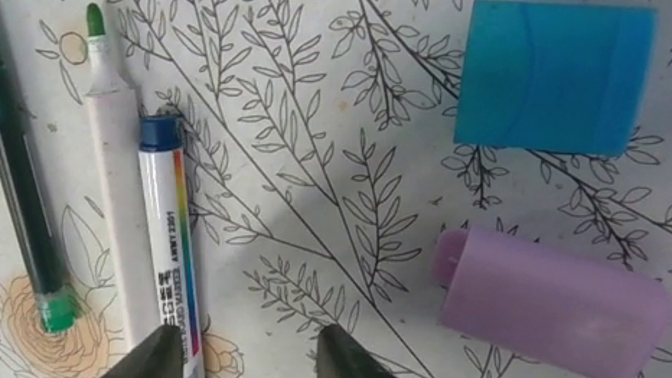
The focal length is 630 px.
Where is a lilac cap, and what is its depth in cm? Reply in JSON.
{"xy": [557, 305], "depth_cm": 12.1}
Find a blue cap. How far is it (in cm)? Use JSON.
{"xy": [557, 55], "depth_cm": 11.0}
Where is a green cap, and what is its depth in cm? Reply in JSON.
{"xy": [55, 305], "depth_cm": 18.6}
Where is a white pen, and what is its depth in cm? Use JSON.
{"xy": [157, 137], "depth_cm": 15.0}
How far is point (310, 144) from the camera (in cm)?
14.6
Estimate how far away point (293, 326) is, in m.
0.166
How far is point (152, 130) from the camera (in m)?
0.150
